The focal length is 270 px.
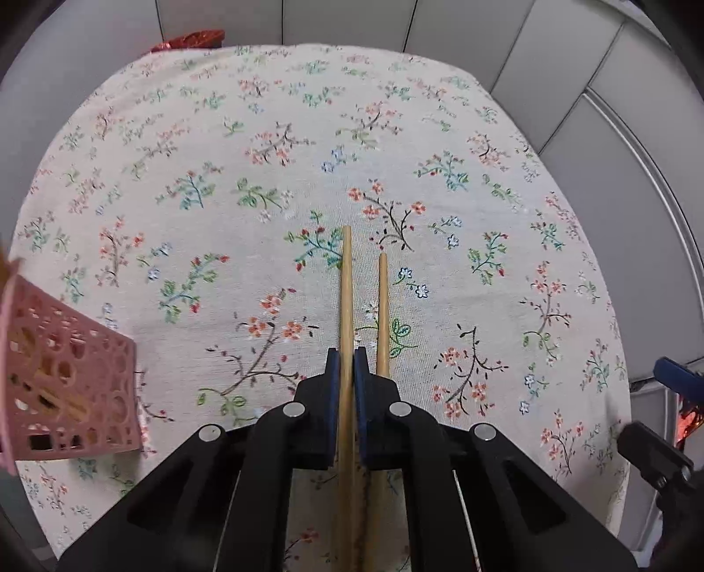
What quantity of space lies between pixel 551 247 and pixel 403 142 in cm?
15.7

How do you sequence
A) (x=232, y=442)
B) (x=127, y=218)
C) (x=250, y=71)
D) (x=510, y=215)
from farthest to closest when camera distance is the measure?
(x=250, y=71) → (x=510, y=215) → (x=127, y=218) → (x=232, y=442)

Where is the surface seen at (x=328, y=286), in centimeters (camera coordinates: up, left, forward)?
(0.2, 1.1, 15.1)

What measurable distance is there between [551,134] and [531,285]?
0.788 meters

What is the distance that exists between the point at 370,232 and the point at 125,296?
167 millimetres

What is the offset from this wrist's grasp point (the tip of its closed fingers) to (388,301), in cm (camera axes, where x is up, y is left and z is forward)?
(2.9, -2.4, 2.1)

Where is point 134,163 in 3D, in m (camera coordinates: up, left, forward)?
(0.116, 0.193, 0.169)

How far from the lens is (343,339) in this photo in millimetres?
139

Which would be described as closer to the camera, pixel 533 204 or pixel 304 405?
pixel 304 405

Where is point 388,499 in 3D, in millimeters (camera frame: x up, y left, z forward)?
(-110, -22, 110)

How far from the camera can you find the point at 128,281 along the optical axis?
136mm

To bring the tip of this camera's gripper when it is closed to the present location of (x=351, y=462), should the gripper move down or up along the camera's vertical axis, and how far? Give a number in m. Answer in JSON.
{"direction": "down", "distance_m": 0.050}

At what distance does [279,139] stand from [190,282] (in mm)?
132

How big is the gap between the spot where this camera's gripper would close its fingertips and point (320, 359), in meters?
0.014

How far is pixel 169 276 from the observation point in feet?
0.466

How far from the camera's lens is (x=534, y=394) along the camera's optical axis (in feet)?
0.447

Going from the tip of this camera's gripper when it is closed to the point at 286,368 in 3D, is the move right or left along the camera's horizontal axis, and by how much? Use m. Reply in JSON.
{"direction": "left", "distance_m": 0.031}

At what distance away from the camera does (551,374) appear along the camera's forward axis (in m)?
0.141

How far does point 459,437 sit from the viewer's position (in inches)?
2.70

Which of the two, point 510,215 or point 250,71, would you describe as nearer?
point 510,215

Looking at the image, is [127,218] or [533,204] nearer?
[127,218]

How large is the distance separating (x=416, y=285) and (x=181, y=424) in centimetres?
15.7

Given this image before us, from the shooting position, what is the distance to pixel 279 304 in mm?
145

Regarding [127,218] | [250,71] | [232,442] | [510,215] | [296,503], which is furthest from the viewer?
[250,71]

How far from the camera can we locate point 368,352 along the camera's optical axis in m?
0.140

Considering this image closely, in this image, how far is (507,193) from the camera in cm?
19.8

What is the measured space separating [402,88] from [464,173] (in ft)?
0.463
